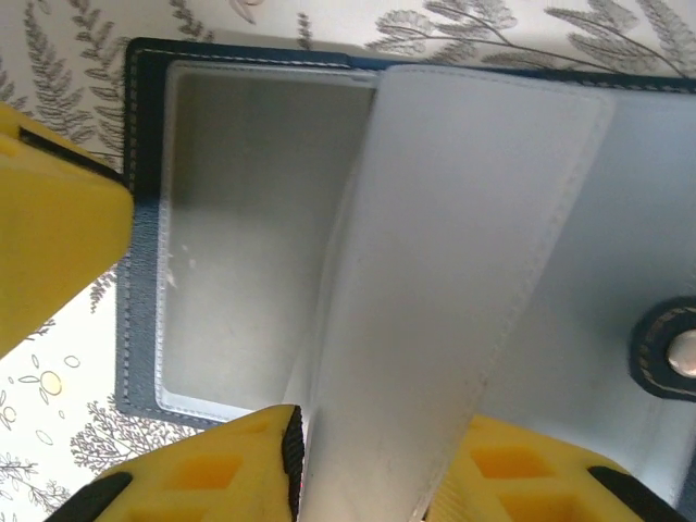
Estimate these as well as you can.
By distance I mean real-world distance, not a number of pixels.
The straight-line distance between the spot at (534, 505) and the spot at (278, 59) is 0.108m.
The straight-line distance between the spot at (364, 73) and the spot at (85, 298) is 0.114m.
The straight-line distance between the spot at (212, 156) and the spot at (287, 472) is 0.081m.
